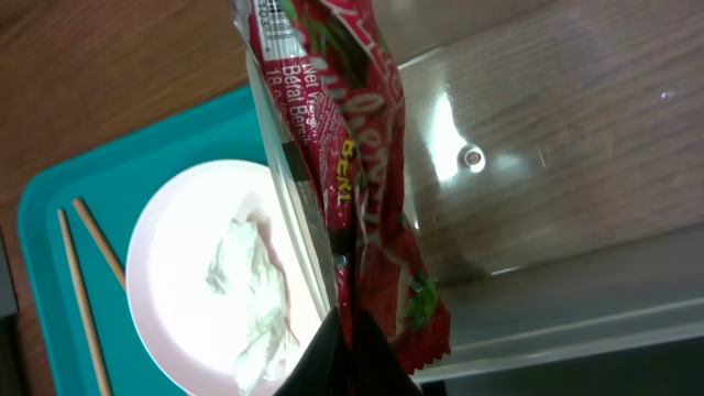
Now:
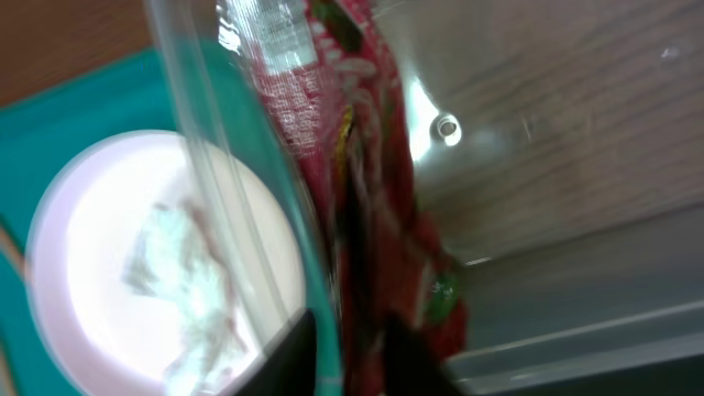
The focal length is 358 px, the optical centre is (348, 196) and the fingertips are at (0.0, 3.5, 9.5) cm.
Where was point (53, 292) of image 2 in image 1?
[139, 291]
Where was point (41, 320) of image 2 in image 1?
[132, 317]
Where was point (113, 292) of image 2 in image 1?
[193, 291]
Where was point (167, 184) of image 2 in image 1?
[240, 202]
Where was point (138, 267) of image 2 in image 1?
[218, 271]
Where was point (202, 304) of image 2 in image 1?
[266, 303]
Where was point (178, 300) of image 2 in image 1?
[248, 299]
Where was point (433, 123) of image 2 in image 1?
[460, 153]
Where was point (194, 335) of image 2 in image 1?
[259, 328]
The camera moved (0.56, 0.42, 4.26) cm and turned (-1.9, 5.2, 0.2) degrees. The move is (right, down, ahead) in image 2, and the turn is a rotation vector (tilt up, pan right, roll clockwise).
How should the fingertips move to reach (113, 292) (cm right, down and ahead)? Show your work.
In image 1: (193, 291)
Lens distortion: small
Corrected for the turn = (193, 291) rotated by (1.9, -5.2, -0.2) degrees = (155, 283)
Parallax in x = 155 - 113 = 42 px
Pixels from centre = 155 - 348 = -193 px
Depth = (focal length * move right - pixels from centre * move ahead) / parallax = (358 * 0.56 - (-193) * 4.26) / 42 = (200.48 - (-822.18)) / 42 = 1022.66 / 42 = 24.3 cm
Right of the camera ≈ -16.2 cm
Down from the camera ≈ 6.6 cm
Offset = (right, down, depth) - fingertips = (-16.2, 6.6, 24.3) - (0.0, 3.5, 9.5) = (-16.2, 3.1, 14.8) cm
Would closing now pinch that exact spot? no
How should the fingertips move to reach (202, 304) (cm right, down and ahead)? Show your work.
In image 1: (266, 303)
Lens distortion: small
Corrected for the turn = (266, 303) rotated by (1.9, -5.2, -0.2) degrees = (232, 293)
Parallax in x = 232 - 202 = 30 px
Pixels from centre = 232 - 348 = -116 px
Depth = (focal length * move right - pixels from centre * move ahead) / parallax = (358 * 0.56 - (-116) * 4.26) / 30 = (200.48 - (-494.16)) / 30 = 694.64 / 30 = 23.2 cm
Right of the camera = (x - centre x) * depth / focal length = (202 - 348) * 23.2 / 358 = -9.5 cm
Down from the camera = (y - centre y) * depth / focal length = (304 - 196) * 23.2 / 358 = 7.0 cm
Offset = (right, down, depth) - fingertips = (-9.5, 7.0, 23.2) - (0.0, 3.5, 9.5) = (-9.5, 3.5, 13.7) cm
Would closing now pinch that exact spot? no
